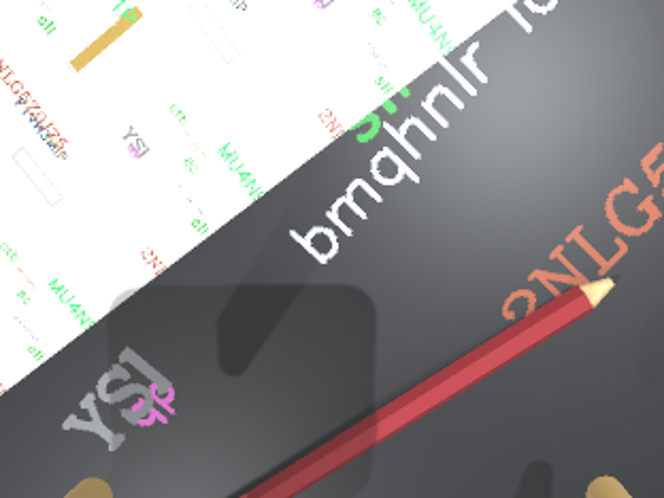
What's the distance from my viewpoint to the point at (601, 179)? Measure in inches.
5.8 inches

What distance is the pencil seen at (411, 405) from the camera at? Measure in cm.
14.8 centimetres

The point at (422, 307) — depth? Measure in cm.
15.4 centimetres

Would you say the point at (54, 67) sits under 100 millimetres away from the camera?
No

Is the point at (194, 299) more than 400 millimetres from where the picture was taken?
No

